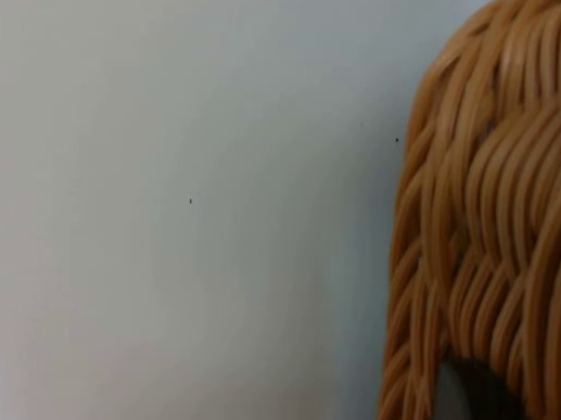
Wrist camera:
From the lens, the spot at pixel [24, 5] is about 167 mm away.
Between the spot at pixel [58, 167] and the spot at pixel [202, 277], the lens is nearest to the spot at pixel [58, 167].
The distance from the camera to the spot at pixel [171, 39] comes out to 196 mm.
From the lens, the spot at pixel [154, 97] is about 197 mm away.
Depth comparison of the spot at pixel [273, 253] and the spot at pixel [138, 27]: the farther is the spot at pixel [273, 253].
